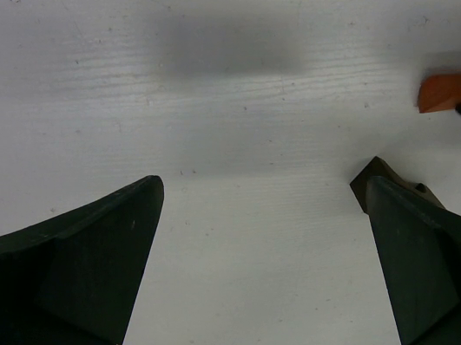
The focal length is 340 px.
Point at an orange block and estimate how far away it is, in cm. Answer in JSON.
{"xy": [455, 91], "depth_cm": 20.8}
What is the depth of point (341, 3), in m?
0.178
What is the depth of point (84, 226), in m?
0.093
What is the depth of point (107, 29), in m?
0.165
